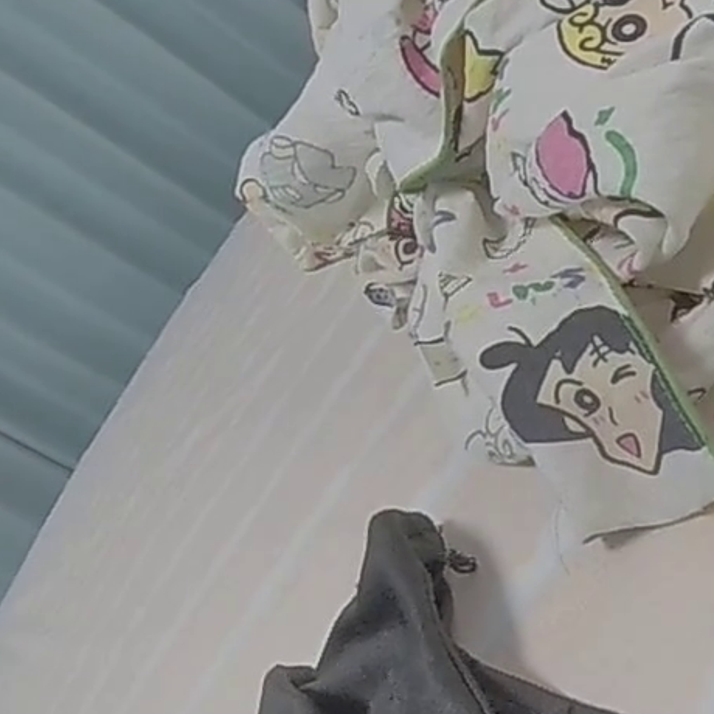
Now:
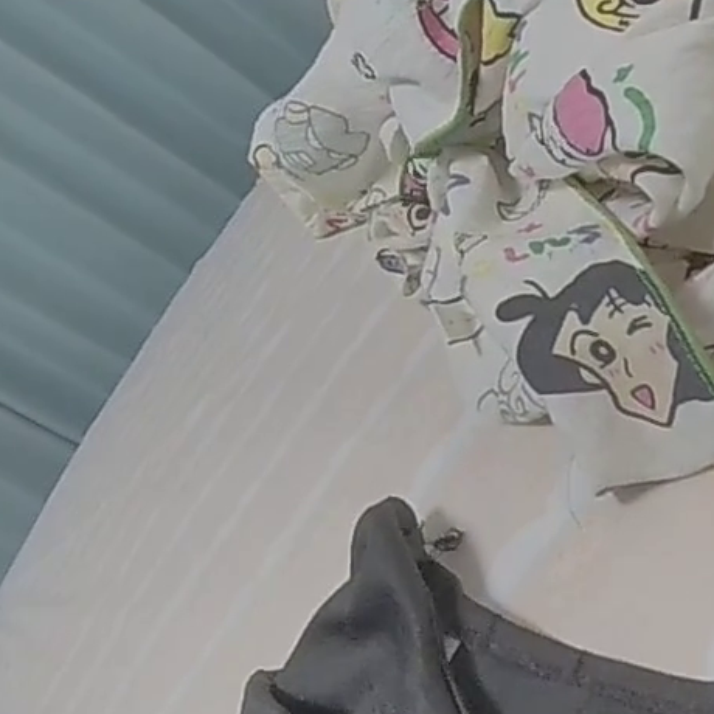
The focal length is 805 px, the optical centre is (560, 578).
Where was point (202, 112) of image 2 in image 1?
[196, 136]
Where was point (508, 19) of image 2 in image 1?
[490, 56]
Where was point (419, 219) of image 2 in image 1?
[406, 254]
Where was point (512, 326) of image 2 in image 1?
[497, 374]
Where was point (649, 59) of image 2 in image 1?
[631, 102]
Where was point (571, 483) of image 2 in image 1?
[559, 529]
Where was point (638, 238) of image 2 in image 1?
[623, 280]
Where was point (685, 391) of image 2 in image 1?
[670, 440]
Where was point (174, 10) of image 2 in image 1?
[166, 35]
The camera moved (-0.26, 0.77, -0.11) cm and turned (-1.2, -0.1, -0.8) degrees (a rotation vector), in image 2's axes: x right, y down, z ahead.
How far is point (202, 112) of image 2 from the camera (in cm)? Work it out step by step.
Same point in image 1: (196, 136)
Lens distortion: too large to triangulate
Depth: about 129.2 cm
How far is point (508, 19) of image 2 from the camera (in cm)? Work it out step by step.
Same point in image 1: (490, 56)
Lens distortion: too large to triangulate
Depth: about 20.5 cm
